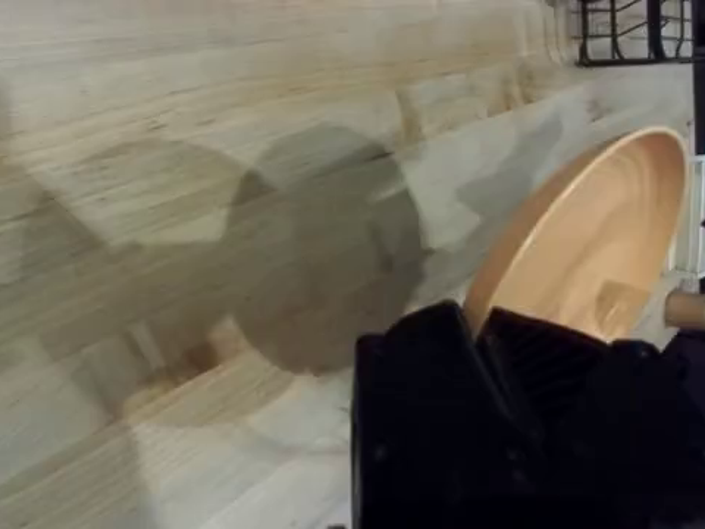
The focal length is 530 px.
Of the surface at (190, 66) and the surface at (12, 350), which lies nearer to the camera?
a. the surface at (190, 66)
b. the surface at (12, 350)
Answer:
b
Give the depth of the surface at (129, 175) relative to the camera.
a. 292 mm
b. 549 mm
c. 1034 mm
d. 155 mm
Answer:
a
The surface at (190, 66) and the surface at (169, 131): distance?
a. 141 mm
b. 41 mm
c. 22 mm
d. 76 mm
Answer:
b
